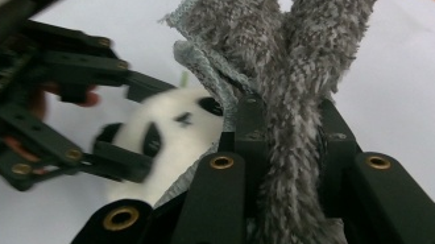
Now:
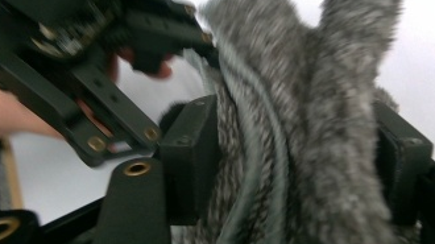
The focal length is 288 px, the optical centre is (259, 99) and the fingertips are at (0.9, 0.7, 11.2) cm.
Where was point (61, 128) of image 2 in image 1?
out of view
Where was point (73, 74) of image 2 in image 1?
out of view
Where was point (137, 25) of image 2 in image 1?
[55, 61]
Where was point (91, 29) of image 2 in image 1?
[9, 70]
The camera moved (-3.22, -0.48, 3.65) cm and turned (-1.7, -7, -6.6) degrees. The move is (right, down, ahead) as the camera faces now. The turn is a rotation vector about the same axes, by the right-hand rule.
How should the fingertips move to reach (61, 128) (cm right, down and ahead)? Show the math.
Same point in image 1: out of view, so can't triangulate
Estimated depth ≈ 12.2 cm
Right of the camera = (x - centre x) · depth / focal length = (61 - 259) · 12.2 / 288 = -8.4 cm
Down from the camera = (y - centre y) · depth / focal length = (128 - 99) · 12.2 / 288 = 1.2 cm
From the fingertips = (right, down, depth) - fingertips = (-8.4, 1.2, 12.2) - (0.9, 0.7, 11.2) = (-9.3, 0.5, 1.0) cm
Between the fingers? no
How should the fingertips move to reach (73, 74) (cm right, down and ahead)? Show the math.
Same point in image 1: out of view, so can't triangulate
Estimated depth ≈ 13.0 cm
Right of the camera = (x - centre x) · depth / focal length = (73 - 259) · 13.0 / 288 = -8.4 cm
Down from the camera = (y - centre y) · depth / focal length = (74 - 99) · 13.0 / 288 = -1.1 cm
From the fingertips = (right, down, depth) - fingertips = (-8.4, -1.1, 13.0) - (0.9, 0.7, 11.2) = (-9.3, -1.8, 1.8) cm
Between the fingers? no
